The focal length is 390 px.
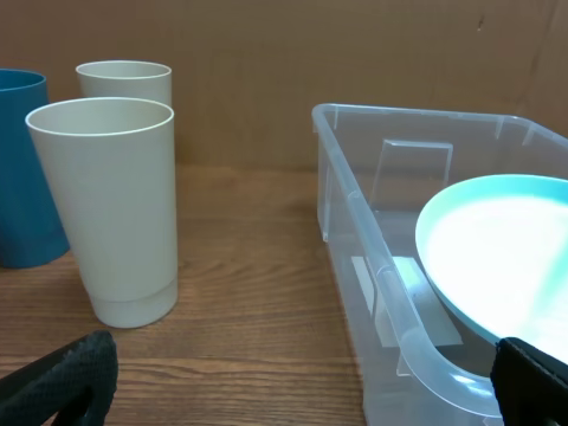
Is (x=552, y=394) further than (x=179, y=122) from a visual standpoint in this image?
No

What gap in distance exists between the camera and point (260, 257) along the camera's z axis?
1.350 ft

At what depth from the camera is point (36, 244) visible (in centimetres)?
37.0

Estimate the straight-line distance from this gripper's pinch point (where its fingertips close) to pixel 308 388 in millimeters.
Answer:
204

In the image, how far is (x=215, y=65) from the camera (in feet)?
1.775

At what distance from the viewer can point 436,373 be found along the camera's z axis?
148mm

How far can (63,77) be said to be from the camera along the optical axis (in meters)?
0.552

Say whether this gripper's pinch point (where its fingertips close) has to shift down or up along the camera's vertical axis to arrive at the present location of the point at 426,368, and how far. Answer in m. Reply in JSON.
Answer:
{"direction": "down", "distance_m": 0.029}

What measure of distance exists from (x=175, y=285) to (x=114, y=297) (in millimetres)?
53

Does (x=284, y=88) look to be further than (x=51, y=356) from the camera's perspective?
Yes

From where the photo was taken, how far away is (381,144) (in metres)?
0.458

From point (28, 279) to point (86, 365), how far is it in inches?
13.35

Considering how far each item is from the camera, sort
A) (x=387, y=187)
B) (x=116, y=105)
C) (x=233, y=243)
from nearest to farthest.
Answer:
(x=116, y=105), (x=233, y=243), (x=387, y=187)

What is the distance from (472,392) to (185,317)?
24.9cm

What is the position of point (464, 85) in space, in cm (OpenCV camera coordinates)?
(26.8, -18.9, 55.2)

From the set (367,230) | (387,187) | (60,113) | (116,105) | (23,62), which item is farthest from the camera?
(23,62)

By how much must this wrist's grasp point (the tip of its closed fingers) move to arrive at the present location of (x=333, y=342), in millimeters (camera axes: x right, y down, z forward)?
(36, 73, 219)

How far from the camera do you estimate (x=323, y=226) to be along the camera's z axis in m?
0.436

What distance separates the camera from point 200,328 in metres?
0.322

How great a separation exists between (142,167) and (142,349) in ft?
0.473

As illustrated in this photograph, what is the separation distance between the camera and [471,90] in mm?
556

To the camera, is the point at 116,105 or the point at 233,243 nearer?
the point at 116,105

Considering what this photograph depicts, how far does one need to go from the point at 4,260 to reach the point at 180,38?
1.117 ft

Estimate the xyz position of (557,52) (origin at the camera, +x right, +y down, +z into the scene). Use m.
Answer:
(0.396, -0.232, 0.527)

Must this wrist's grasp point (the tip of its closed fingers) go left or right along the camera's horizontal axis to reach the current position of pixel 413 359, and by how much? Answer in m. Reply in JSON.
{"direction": "right", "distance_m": 0.049}

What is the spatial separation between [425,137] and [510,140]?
4.45 inches

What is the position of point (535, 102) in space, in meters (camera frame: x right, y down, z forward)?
(0.387, -0.171, 0.564)
